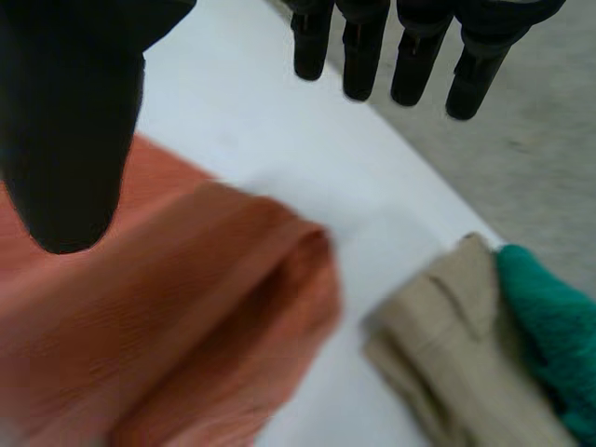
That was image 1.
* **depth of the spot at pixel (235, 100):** 14 inches
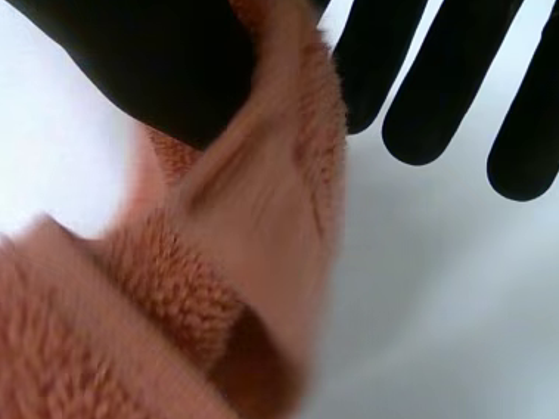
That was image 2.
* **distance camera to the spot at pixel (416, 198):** 14 inches
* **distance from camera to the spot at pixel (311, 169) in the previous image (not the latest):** 14 inches
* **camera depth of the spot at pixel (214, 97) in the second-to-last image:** 14 inches
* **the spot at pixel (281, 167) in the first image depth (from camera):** 14 inches
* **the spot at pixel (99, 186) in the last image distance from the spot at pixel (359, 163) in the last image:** 6 inches
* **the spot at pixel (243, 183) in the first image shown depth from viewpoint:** 13 inches
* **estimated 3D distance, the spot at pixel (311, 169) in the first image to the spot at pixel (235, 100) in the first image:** 4 inches
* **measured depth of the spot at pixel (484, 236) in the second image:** 14 inches
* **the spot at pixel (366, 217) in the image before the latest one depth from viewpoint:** 15 inches
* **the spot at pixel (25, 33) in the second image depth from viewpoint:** 14 inches
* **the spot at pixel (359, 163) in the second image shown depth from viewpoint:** 14 inches
